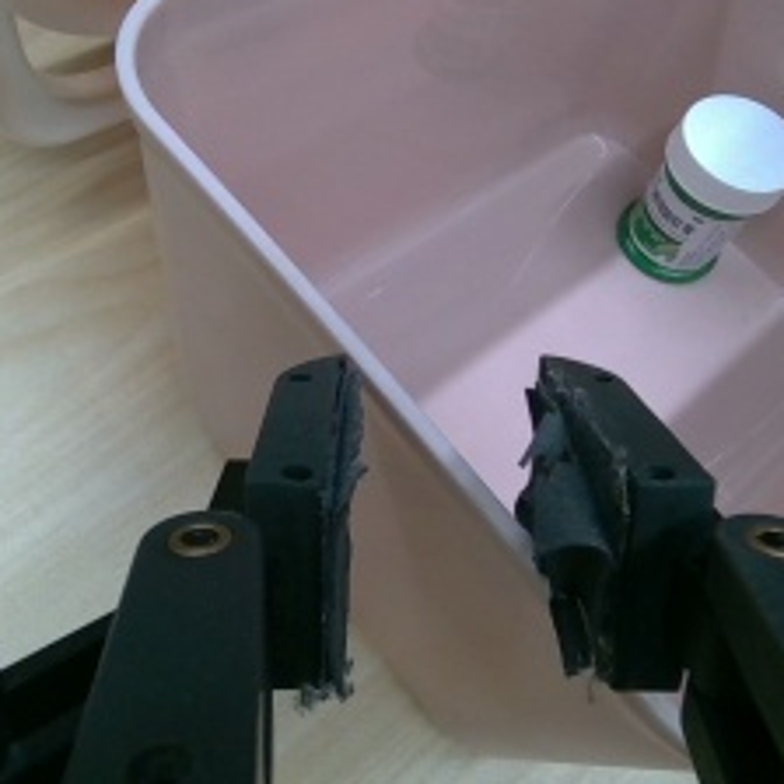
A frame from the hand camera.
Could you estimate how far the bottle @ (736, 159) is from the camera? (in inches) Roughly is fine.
9
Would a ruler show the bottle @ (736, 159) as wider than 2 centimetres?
yes
